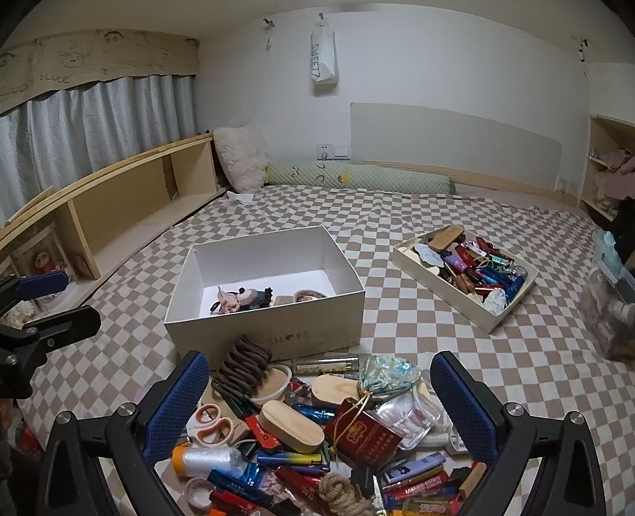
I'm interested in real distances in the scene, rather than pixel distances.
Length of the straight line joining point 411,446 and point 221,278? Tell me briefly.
distance from point 411,446 to point 221,278 is roughly 0.520 metres
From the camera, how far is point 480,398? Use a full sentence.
The estimated depth of point 480,398 from the camera is 0.066 metres.
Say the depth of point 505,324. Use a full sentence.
The distance between the camera and point 505,324 comes out to 0.425 metres.
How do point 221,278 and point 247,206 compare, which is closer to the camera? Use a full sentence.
Point 221,278 and point 247,206 differ in depth, and the closer of them is point 221,278.
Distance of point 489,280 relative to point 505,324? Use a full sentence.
The real-world distance between point 505,324 and point 489,280 is approximately 0.104 metres.
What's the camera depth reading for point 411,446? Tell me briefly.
The scene depth at point 411,446 is 0.239 metres.
